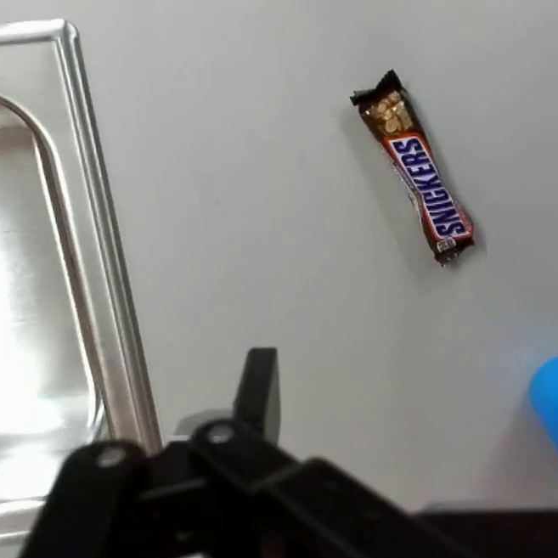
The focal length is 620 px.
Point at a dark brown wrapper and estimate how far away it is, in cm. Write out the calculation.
Position in the image: (380, 103)
Edge pixels: (374, 88), (461, 251)
Size in pixels = sqrt((461 - 374)**2 + (251 - 88)**2) = 185 px
Actual size ~ 12.2 cm
Distance from the camera = focal length * actual size / size in pixels = 620 * 12.2 / 185 = 40.9 cm
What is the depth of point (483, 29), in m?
0.403
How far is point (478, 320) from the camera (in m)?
0.465
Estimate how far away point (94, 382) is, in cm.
51.8
